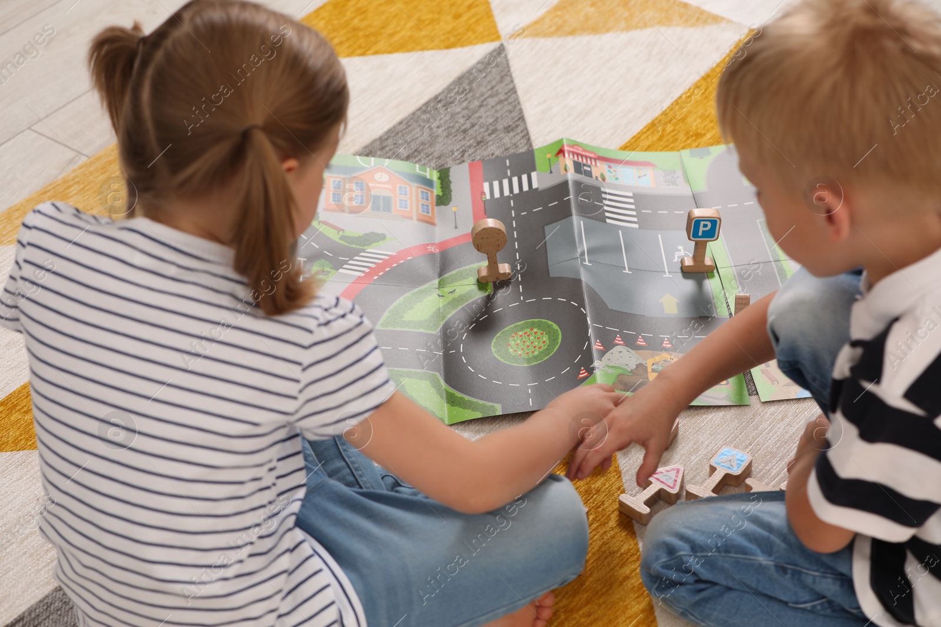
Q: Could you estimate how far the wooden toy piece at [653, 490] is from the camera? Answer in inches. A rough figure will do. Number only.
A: 47
